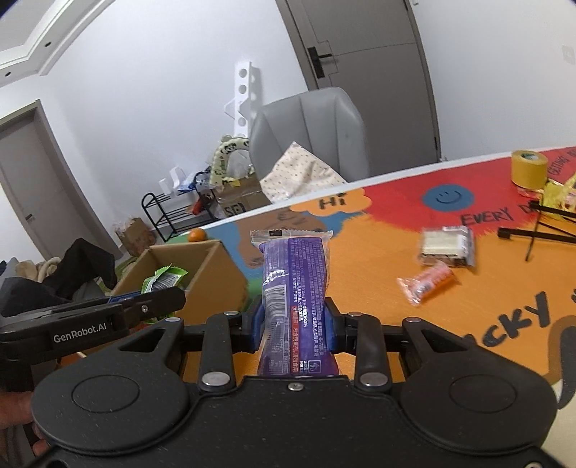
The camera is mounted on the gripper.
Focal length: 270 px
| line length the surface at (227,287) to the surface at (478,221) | 14.7 inches |
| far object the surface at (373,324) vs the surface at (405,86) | the surface at (405,86) |
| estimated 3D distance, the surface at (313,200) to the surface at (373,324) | 18.8 inches |
